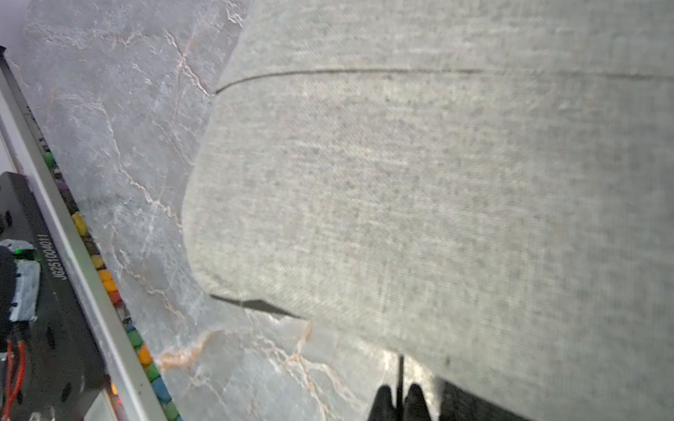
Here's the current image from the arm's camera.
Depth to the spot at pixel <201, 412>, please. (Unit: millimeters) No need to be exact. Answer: 163
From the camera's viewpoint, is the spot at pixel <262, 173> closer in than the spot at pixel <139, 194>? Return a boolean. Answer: True
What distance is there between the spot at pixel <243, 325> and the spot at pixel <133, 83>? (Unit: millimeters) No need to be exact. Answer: 174
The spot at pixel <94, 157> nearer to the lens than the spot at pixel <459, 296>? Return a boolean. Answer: False
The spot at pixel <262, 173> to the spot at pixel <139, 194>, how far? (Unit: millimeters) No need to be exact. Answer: 160
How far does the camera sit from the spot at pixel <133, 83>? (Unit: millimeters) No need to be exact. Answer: 244
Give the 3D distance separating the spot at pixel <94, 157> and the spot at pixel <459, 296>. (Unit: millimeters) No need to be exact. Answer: 268
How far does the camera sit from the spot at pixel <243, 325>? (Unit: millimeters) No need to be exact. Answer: 159
